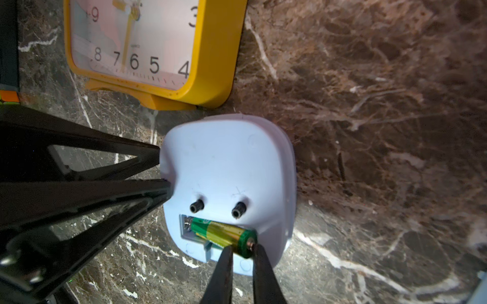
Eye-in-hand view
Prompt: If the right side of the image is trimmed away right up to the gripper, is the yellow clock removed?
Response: No.

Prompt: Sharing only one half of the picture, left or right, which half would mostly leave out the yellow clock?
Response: Right.

